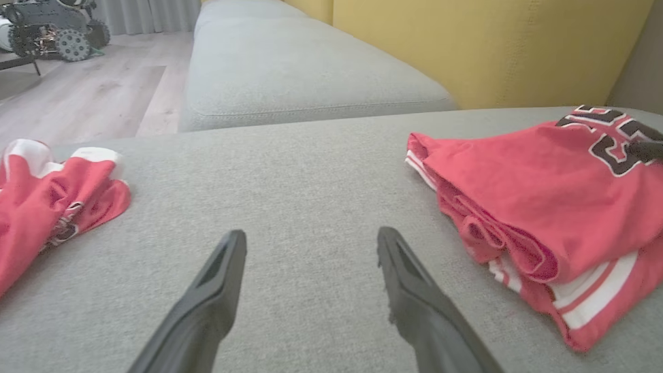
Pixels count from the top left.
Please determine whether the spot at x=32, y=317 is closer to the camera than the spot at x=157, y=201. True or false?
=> True
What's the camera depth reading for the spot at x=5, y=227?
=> Approx. 20.3 cm
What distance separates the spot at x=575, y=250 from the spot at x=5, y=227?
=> Approx. 37.2 cm
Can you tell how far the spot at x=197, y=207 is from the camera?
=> Approx. 26.7 cm
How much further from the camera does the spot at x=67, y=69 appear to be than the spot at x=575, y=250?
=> Approx. 182.4 cm
